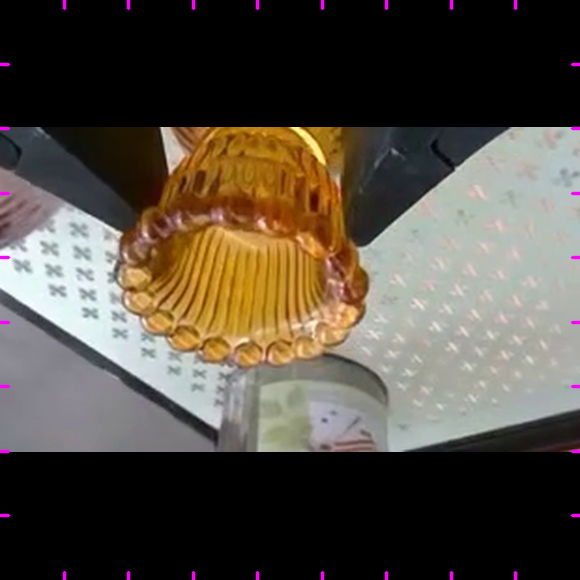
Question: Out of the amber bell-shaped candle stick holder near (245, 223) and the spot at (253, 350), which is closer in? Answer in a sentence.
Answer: Comparing how far the amber bell-shaped candle stick holder near (245, 223) and the spot at (253, 350) are from the camera, the nearer is the amber bell-shaped candle stick holder near (245, 223).

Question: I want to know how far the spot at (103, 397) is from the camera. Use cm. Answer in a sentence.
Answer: The distance between the lens and the spot at (103, 397) is 229.3 cm.

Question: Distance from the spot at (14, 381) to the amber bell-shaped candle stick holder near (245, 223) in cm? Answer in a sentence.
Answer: The vector from the amber bell-shaped candle stick holder near (245, 223) to the spot at (14, 381) has a length of 243.5 cm.

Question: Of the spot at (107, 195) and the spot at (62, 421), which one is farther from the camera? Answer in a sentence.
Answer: Of the spot at (62, 421) and the spot at (107, 195), the more distant from the viewpoint is the spot at (62, 421).

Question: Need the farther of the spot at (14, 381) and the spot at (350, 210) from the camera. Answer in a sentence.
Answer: In terms of distance to the camera, between the spot at (14, 381) and the spot at (350, 210) the larger belongs to the spot at (14, 381).

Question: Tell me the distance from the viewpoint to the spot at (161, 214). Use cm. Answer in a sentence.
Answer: The camera sees the spot at (161, 214) at a depth of 8.7 cm.

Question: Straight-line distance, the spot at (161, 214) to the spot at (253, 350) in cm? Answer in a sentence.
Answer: Between the spot at (161, 214) and the spot at (253, 350), the distance is 3.2 cm.

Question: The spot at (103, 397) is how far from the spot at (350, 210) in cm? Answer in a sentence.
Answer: The distance separating the spot at (350, 210) and the spot at (103, 397) is roughly 235.2 cm.

